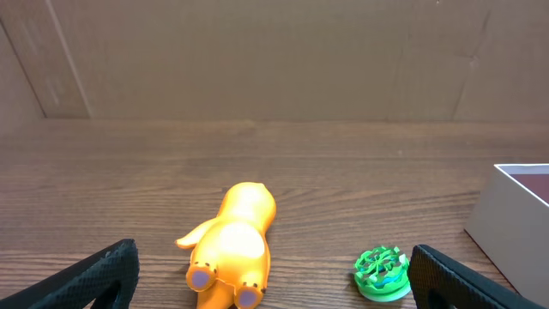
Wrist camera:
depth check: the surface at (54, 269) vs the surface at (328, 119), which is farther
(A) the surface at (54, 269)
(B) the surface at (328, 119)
B
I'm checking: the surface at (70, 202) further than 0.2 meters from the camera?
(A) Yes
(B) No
A
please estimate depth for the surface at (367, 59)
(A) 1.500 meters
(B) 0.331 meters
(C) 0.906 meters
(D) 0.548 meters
D
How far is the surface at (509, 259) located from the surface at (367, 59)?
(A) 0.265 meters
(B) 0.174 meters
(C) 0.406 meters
C
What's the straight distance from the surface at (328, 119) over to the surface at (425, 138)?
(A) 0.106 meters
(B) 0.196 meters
B
